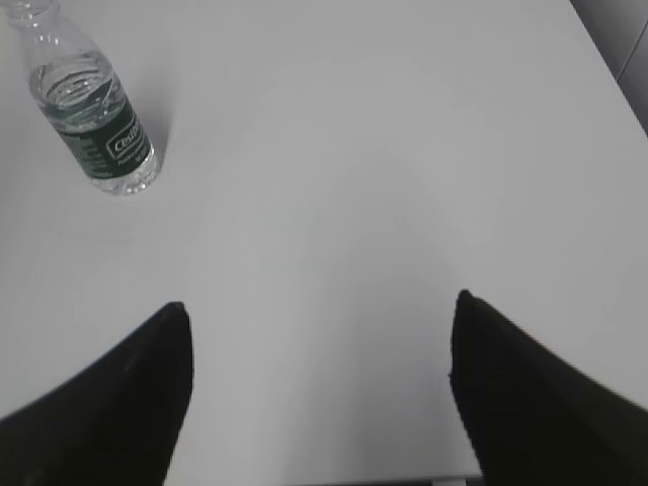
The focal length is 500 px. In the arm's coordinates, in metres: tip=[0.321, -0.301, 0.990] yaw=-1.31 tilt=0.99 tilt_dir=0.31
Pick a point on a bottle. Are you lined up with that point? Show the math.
Bottle: at (92, 112)
Spot straight below the gripper: (341, 455)
Gap right in the image ≈ -0.171 m
Gap up in the image ≈ 0.221 m
Image right, in the arm's axes = (cos(yaw), sin(yaw)) = (cos(-1.31), sin(-1.31)) = (0.258, -0.966)
Image up, in the arm's axes = (-sin(yaw), cos(yaw)) = (0.966, 0.258)
Move = gap right × image right + gap up × image up = -0.171 × (0.258, -0.966) + 0.221 × (0.966, 0.258) = (0.169, 0.222) m
New position = tip + move = (0.321, -0.301) + (0.169, 0.222) = (0.490, -0.079) m
Distance to move = √(0.169² + 0.222²) = 0.279 m
Lined up (within 0.02 m)? 0.279 ≥ 0.02, so no
